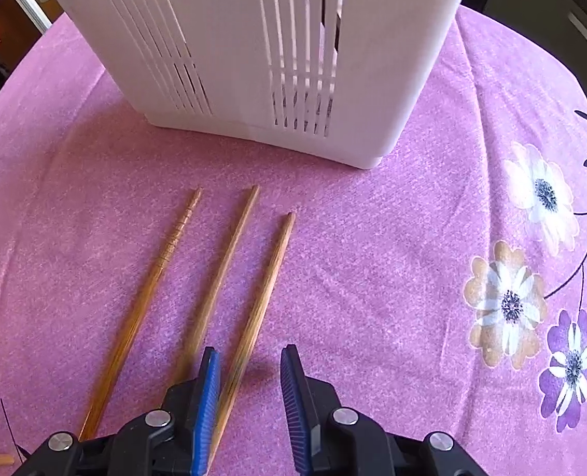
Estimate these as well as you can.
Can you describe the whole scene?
A purple cloth with a few printed flowers on the right side covers the surface. A white container with narrow slots stands at the top, and three slim brown sticks lie side by side below it. Dark gripper fingers with visible screws reach in from the bottom edge.
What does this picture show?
Three thin wooden sticks lie on a purple floral cloth between a white slotted container and the dark fingers of a gripper.
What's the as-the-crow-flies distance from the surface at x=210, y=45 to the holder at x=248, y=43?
about 14 mm
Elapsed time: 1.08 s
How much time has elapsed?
The elapsed time is 1.08 s.
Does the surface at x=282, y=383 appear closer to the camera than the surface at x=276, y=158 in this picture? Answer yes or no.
yes
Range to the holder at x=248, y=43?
about 93 mm
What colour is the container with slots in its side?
White
